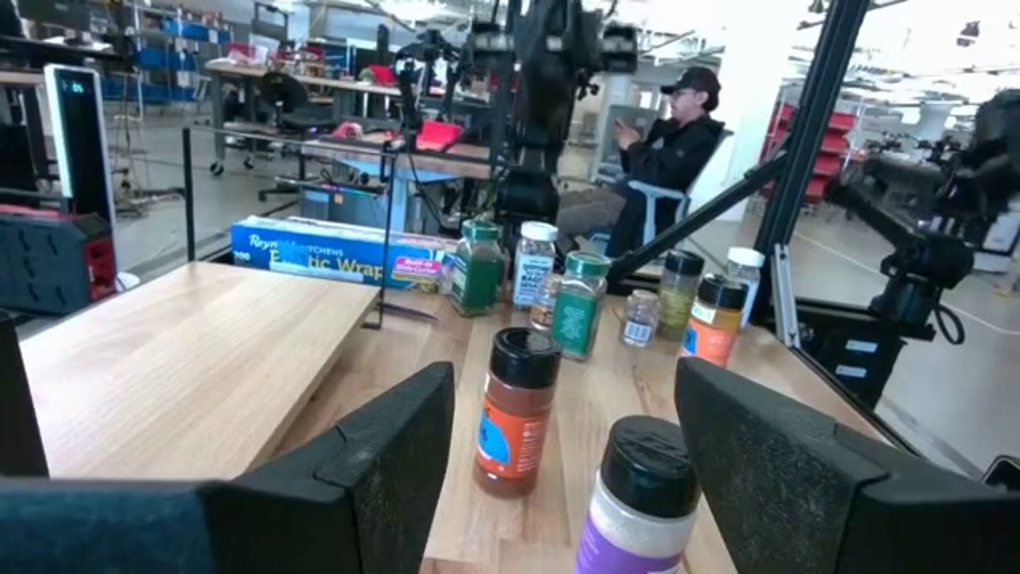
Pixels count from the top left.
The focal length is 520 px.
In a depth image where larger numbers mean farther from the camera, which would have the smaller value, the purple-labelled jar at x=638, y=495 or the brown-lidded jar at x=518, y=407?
The purple-labelled jar.
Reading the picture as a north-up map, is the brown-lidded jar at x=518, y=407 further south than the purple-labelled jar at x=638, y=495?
No.
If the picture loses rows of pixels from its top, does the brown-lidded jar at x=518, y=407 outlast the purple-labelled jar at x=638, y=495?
No.
